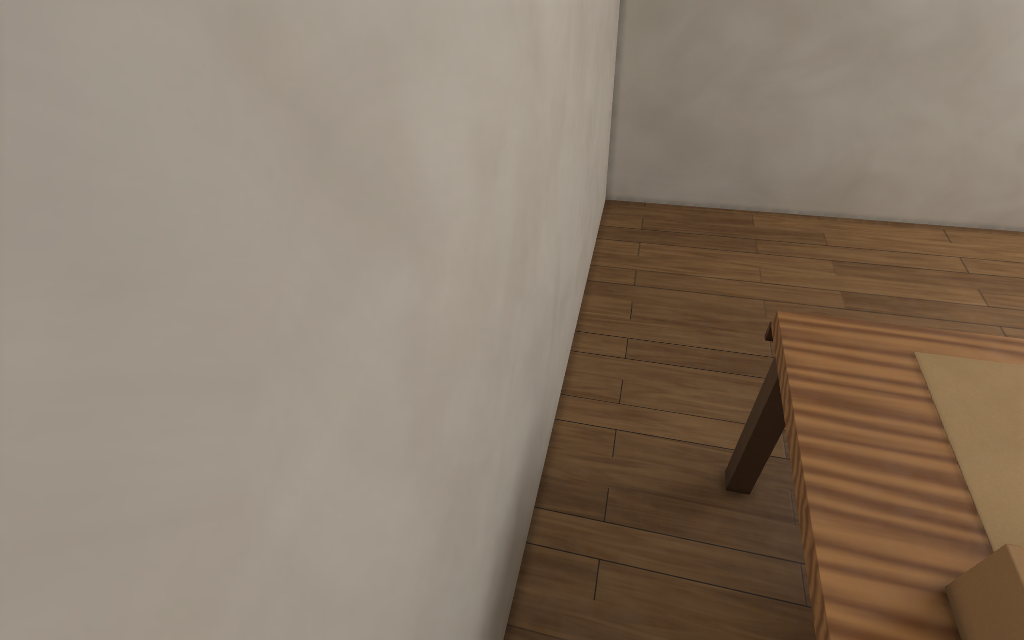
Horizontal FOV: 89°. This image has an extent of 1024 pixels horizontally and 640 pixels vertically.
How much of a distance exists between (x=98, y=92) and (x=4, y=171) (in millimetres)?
55

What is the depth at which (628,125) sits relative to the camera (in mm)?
2969

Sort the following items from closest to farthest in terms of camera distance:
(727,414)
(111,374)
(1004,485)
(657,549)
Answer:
(111,374) < (1004,485) < (657,549) < (727,414)

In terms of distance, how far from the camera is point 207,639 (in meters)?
0.343

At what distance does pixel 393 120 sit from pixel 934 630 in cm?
112.8

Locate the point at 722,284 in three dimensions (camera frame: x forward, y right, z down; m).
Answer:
(2.674, 1.084, -0.183)

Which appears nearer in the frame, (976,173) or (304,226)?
(304,226)

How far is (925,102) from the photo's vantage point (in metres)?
2.537

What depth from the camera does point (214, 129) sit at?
29.6 centimetres

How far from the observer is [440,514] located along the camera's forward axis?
0.801 meters

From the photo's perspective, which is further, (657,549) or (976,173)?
(976,173)

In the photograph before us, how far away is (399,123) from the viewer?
0.509 metres

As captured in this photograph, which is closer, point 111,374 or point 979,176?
point 111,374

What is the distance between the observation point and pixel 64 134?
22.1cm

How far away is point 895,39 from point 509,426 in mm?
2626

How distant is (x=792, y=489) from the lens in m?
1.857

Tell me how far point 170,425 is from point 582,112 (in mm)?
1719

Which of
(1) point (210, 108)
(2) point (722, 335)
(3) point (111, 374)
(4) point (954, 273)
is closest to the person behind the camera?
(3) point (111, 374)

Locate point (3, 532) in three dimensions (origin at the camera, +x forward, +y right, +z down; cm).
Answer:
(21.8, -21.3, 8.9)

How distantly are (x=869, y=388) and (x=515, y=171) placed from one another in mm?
963

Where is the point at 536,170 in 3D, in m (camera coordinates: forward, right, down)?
(1.162, 0.055, -0.335)

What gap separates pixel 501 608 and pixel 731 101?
263.7 centimetres

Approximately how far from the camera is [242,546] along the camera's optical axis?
365 mm
